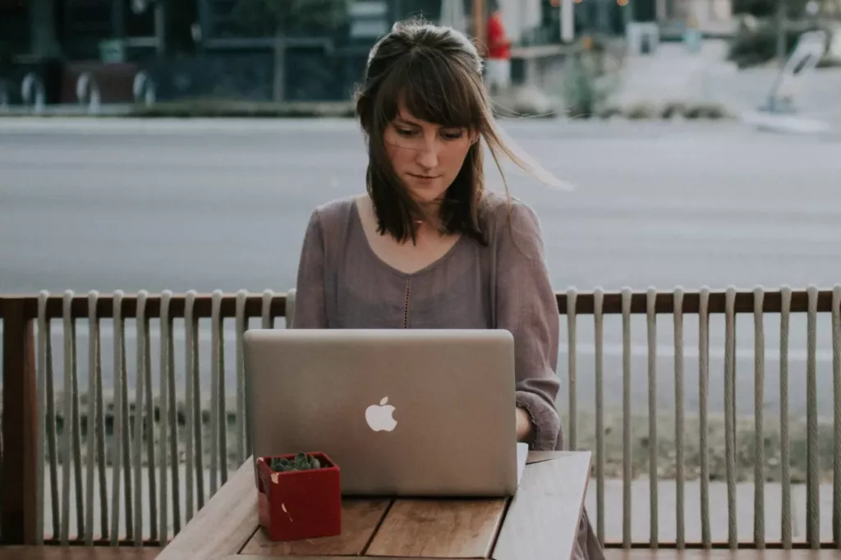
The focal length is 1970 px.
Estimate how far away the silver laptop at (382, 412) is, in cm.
238.8
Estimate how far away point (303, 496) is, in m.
2.334
